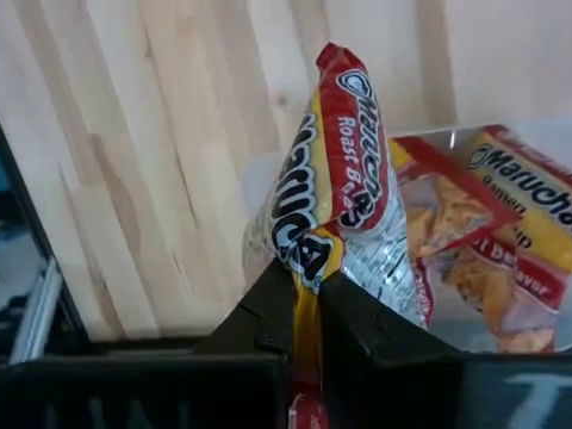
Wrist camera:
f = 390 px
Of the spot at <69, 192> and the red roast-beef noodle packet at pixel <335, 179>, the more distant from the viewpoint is the spot at <69, 192>.
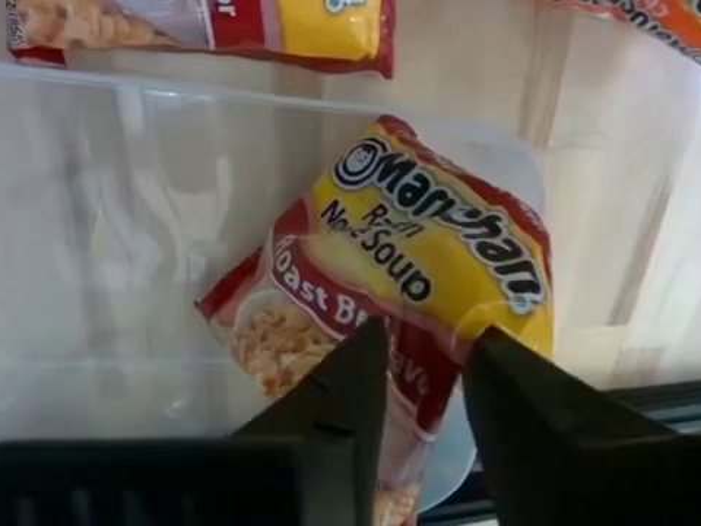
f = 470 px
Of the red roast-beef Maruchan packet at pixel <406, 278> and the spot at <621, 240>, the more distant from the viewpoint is the spot at <621, 240>.
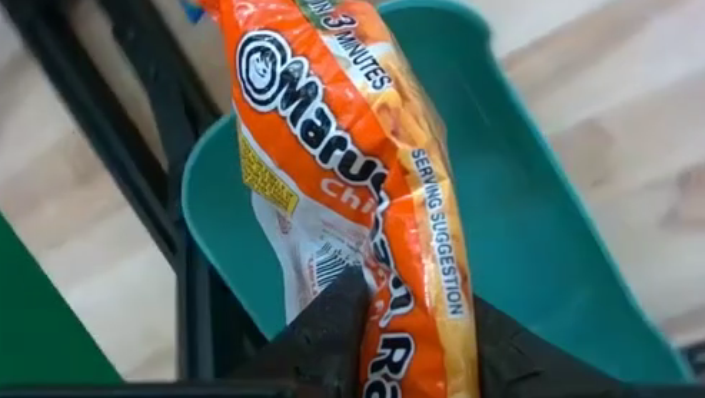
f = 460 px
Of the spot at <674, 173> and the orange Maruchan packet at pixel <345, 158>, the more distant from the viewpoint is the spot at <674, 173>.
